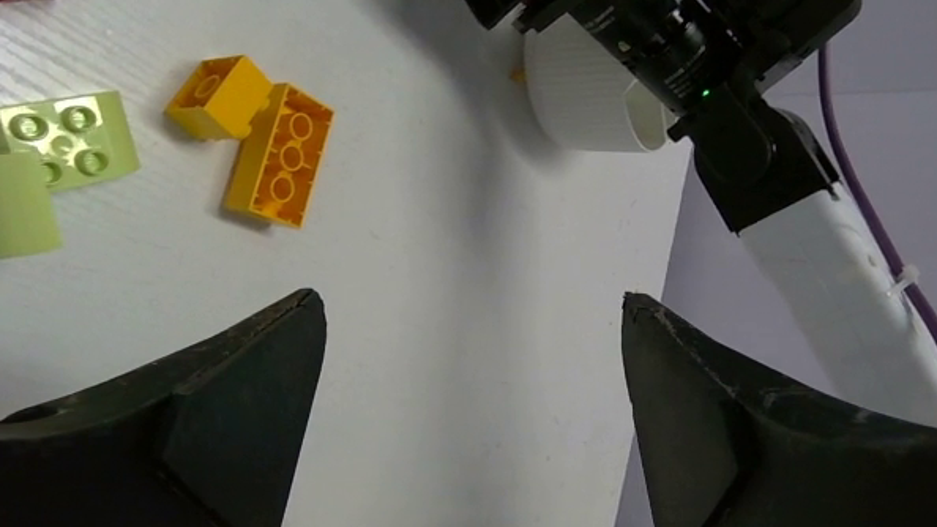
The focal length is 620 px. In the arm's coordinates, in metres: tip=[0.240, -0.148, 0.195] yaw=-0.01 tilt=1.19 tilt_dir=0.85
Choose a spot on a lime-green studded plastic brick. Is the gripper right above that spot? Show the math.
Lime-green studded plastic brick: at (79, 136)
Spot straight below the gripper: (89, 252)
Gap right in the picture ~ -0.009 m
Gap up in the picture ~ 0.045 m
Picture right, in the arm's axes = (cos(yaw), sin(yaw)) = (cos(-0.01), sin(-0.01)) = (1.000, -0.010)
Picture up, in the arm's axes = (-sin(yaw), cos(yaw)) = (0.010, 1.000)
Move = gap right * picture right + gap up * picture up = -0.009 * (1.000, -0.010) + 0.045 * (0.010, 1.000) = (-0.009, 0.045) m
New position = tip + move = (0.240, -0.148) + (-0.009, 0.045) = (0.231, -0.103) m
Length of the move = sqrt((-0.009)**2 + 0.045**2) = 0.046 m
Lined up (within 0.02 m)? 0.046 >= 0.02, so no
